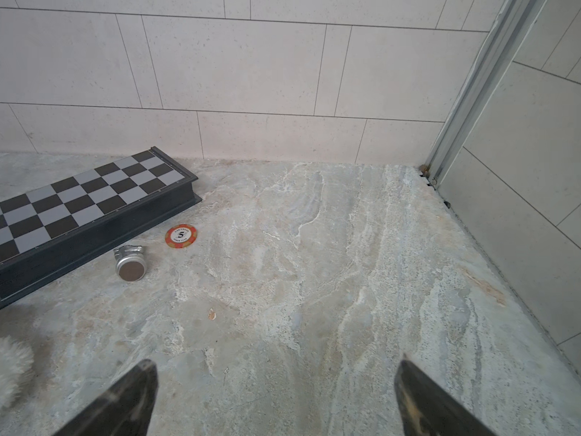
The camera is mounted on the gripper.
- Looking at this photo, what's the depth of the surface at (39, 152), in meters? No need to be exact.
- around 0.46 meters
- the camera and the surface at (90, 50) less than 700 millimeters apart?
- yes
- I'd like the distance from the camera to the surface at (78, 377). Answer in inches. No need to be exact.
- around 7 inches
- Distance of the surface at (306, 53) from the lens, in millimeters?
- around 407 millimeters
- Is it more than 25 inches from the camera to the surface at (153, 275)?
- no
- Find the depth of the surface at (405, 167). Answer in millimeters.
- around 504 millimeters
